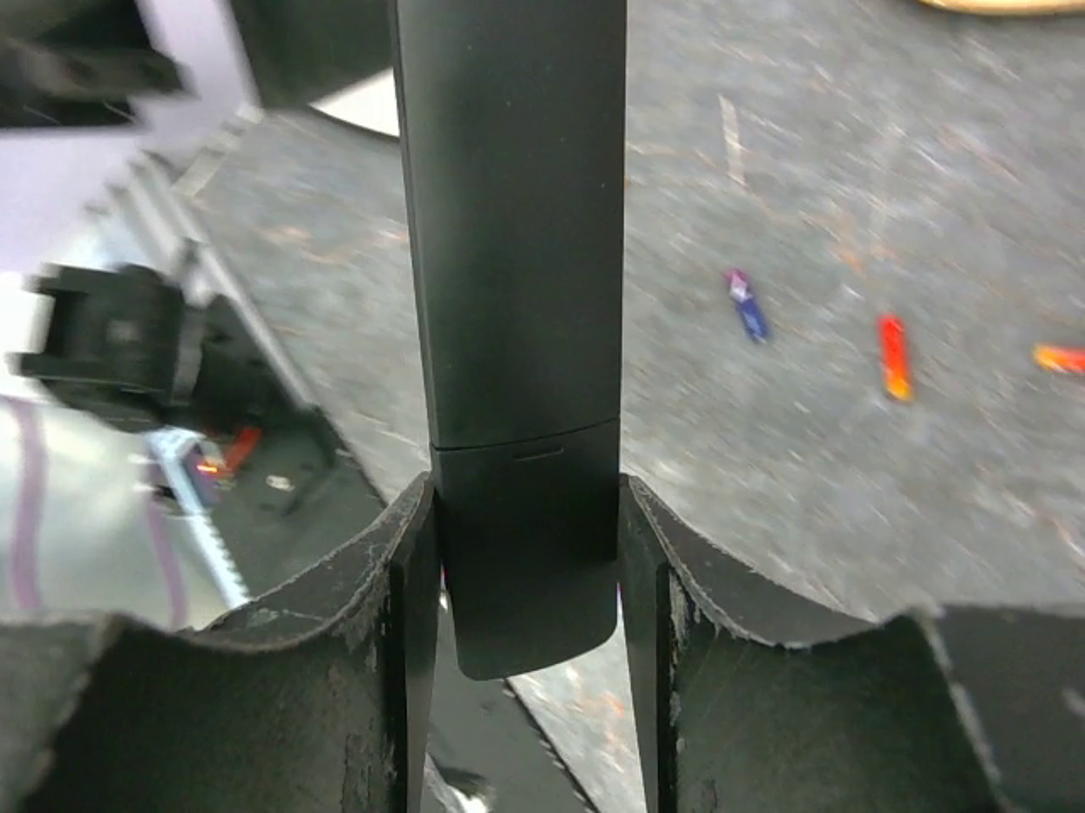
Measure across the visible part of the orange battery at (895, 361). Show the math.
Real size ≈ 4.4 cm
Opposite edges: (889, 315), (900, 399)
Apparent size = √((900 − 889)² + (399 − 315)²) = 85 px
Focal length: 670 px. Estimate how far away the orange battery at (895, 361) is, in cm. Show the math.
Depth = focal length × real size / apparent size = 670 × 4.4 / 85 = 34.7 cm
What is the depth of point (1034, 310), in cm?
32.1
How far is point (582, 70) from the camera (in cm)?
11.0
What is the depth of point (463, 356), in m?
0.118
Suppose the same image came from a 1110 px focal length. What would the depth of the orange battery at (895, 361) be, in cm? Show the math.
Depth = focal length × real size / apparent size = 1110 × 4.4 / 85 = 57.5 cm
